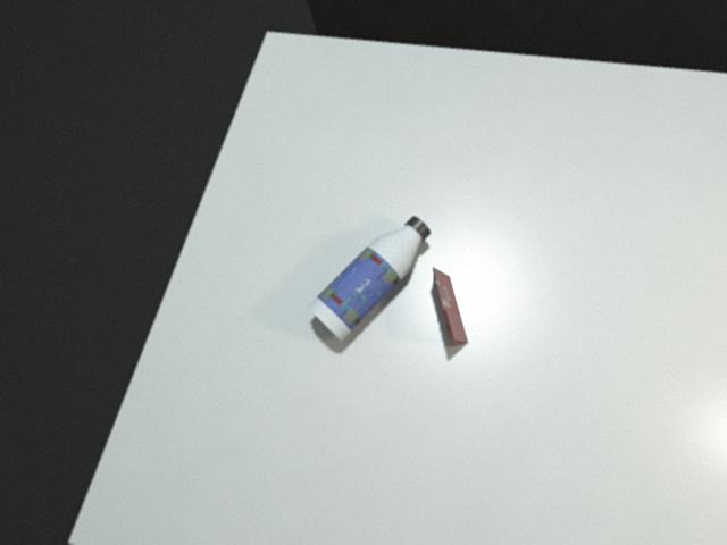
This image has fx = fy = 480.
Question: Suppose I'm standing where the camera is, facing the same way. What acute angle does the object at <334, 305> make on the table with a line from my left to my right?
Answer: 45 deg

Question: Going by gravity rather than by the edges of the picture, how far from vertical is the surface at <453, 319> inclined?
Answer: 23 deg

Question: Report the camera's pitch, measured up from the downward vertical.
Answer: 21 deg

